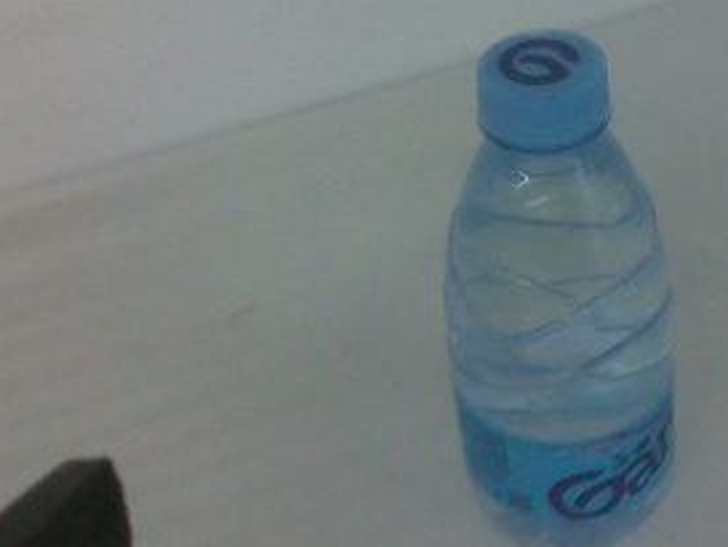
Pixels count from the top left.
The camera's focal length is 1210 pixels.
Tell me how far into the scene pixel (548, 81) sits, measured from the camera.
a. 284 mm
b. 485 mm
a
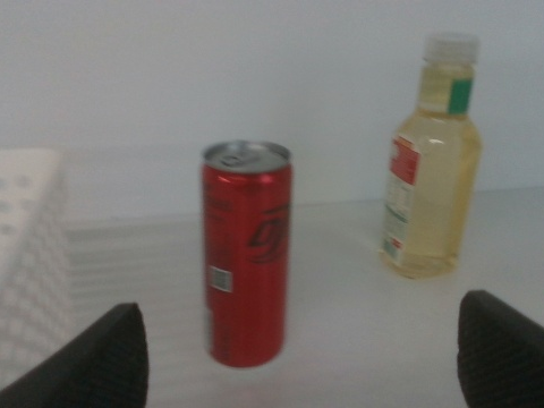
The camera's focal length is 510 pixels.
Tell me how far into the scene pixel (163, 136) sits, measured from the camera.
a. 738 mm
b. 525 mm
b
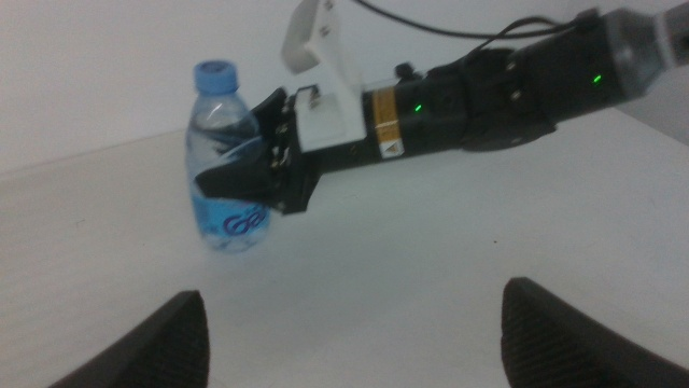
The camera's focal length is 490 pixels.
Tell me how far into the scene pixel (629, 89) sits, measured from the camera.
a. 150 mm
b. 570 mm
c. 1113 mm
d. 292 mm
d
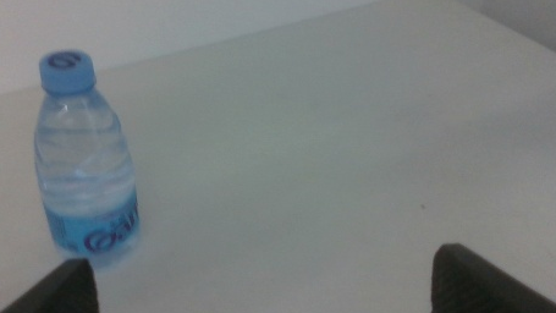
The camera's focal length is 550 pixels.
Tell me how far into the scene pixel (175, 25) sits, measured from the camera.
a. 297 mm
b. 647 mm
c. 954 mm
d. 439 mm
b
